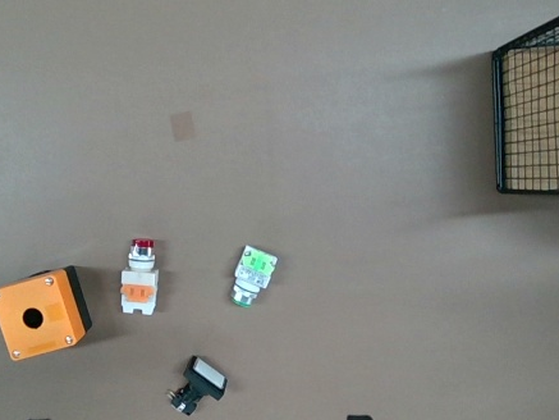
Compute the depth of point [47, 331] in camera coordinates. Depth: 48.2 centimeters.
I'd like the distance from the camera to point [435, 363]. 58.9 centimeters, roughly.
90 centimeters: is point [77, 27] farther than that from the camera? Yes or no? No.
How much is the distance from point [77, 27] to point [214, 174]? It's about 21.7 centimeters.
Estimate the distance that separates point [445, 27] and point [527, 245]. Somewhere around 26.1 centimeters.
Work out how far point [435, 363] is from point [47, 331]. That's roughly 43.7 centimeters.
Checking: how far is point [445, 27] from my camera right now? Depth: 56.9 centimeters.
